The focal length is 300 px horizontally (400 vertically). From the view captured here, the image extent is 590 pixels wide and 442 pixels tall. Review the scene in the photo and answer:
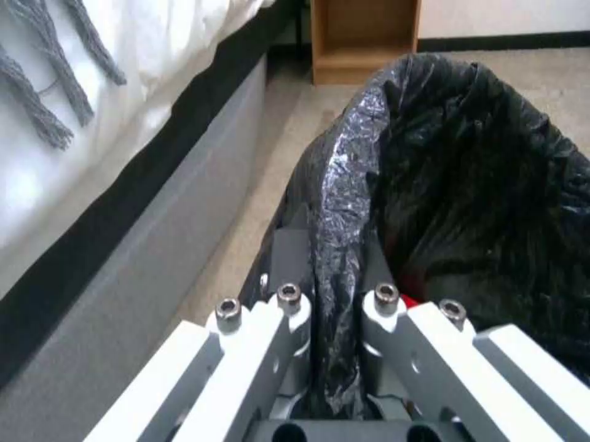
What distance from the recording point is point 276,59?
59.61 inches

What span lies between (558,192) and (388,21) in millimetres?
1347

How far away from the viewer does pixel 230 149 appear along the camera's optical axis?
0.692 m

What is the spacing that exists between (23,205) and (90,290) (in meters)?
0.163

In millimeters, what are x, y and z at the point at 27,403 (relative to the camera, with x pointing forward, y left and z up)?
(315, 286, -143)

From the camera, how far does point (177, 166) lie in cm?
54.1

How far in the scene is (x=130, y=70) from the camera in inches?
13.83

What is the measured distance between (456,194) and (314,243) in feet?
0.449

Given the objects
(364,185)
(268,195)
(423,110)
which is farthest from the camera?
(268,195)

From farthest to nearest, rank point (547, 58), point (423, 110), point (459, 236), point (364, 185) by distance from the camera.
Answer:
point (547, 58), point (459, 236), point (423, 110), point (364, 185)

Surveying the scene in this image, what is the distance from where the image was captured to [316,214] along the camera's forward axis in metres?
0.108

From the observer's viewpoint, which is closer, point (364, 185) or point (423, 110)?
point (364, 185)

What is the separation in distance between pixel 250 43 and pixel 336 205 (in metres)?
0.795

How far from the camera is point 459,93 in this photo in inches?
6.49

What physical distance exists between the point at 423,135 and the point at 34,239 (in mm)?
332

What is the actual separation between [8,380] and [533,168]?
466 mm

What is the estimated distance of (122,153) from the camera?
374 mm

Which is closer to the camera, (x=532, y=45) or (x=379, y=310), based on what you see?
(x=379, y=310)

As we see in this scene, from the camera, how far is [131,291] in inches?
17.48

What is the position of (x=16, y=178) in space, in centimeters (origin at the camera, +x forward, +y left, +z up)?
(23.3, 22.0, 2.6)

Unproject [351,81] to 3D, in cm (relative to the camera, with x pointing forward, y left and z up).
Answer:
(121.5, -22.1, 43.0)

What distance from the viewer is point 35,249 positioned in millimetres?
282
